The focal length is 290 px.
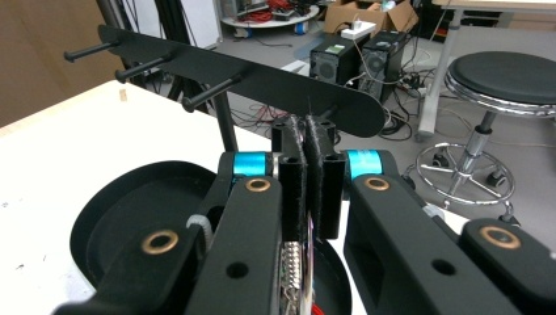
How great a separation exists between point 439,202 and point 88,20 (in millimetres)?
1991

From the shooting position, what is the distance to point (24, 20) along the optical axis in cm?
138.8

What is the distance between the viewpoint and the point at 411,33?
2189 mm

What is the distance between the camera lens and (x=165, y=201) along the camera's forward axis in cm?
34.0

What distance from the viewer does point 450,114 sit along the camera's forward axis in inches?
60.72

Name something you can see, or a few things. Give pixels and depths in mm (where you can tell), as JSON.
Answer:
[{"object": "rack", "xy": [262, 82], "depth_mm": 166}, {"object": "metal coil", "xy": [293, 269]}]

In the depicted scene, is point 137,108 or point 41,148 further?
point 137,108

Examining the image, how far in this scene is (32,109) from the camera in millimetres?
1551

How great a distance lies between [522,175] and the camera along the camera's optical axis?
1180mm

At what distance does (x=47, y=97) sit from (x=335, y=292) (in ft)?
6.38

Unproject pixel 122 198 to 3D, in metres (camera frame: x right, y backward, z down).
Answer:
(-0.188, -0.344, 0.050)

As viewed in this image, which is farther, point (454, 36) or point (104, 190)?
point (454, 36)

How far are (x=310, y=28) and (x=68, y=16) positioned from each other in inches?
76.98

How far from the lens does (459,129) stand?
1445 millimetres

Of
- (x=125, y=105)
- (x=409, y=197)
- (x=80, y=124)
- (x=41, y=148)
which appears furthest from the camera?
(x=125, y=105)

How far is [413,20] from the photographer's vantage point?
2.19 meters

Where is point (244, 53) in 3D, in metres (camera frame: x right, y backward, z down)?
(-0.275, -2.359, -0.862)

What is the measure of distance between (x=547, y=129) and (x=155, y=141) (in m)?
1.80
